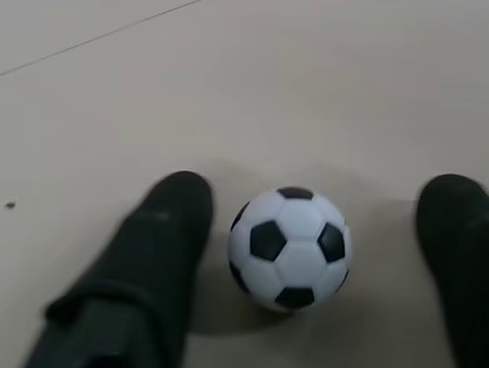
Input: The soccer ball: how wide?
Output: 2.3 cm.
